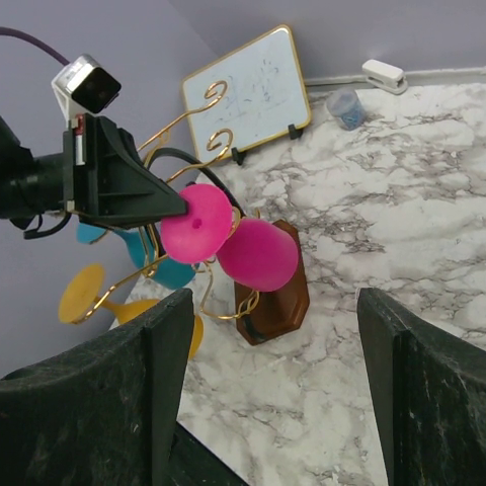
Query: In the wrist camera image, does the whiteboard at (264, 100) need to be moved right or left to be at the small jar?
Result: right
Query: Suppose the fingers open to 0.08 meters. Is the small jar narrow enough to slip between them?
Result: yes
